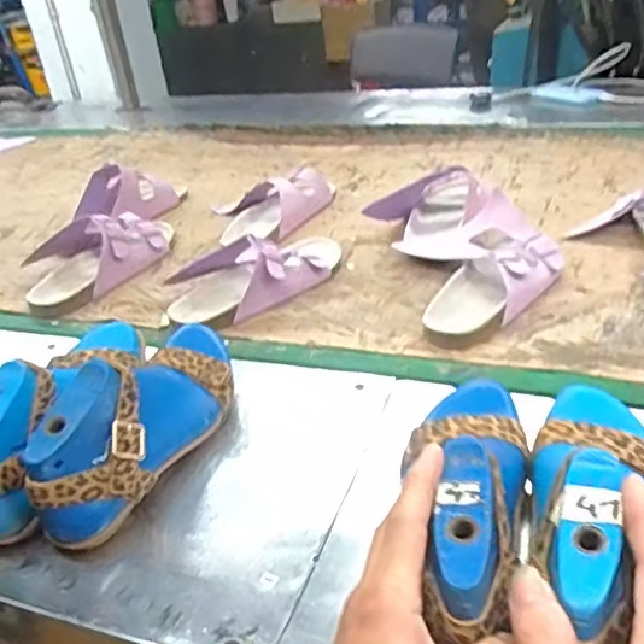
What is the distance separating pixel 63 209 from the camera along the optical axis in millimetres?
1117

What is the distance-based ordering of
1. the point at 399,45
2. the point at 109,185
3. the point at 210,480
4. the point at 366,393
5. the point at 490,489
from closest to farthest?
the point at 490,489 → the point at 210,480 → the point at 366,393 → the point at 109,185 → the point at 399,45

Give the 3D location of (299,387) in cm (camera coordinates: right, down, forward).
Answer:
(-2.0, 6.0, 61.5)

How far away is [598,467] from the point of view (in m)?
0.34

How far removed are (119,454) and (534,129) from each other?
3.181 feet

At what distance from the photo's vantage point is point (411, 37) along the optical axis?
6.656 feet

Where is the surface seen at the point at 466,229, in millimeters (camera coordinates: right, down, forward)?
(173, -111, 811)

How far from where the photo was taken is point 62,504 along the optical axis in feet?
1.50

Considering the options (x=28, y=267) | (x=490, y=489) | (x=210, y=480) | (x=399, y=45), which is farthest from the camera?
(x=399, y=45)

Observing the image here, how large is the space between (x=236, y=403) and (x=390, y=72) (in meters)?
1.74

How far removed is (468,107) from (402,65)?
28.76 inches

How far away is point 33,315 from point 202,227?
28.2 centimetres

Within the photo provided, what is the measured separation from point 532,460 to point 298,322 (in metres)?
0.33

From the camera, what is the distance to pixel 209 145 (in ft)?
4.26

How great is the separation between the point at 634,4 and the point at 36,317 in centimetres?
122.4

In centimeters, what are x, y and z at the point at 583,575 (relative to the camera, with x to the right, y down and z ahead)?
(12.1, 11.8, 30.8)

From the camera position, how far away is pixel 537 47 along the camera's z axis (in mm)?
1527

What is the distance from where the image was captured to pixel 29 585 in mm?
470

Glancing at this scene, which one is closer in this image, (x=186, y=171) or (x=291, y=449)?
(x=291, y=449)

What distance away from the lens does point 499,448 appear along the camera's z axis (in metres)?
0.46

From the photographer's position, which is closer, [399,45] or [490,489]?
[490,489]

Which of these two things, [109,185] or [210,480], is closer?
[210,480]

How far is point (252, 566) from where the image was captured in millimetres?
461
